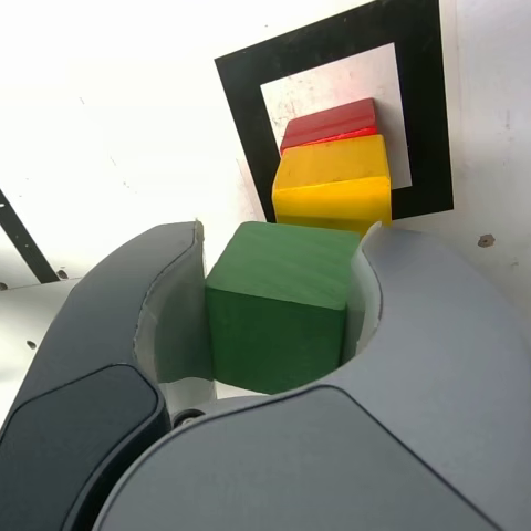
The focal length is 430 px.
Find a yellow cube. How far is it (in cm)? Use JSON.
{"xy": [331, 185], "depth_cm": 15.1}
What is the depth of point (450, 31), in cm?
17.9
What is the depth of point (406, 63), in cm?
19.0
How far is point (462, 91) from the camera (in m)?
0.191
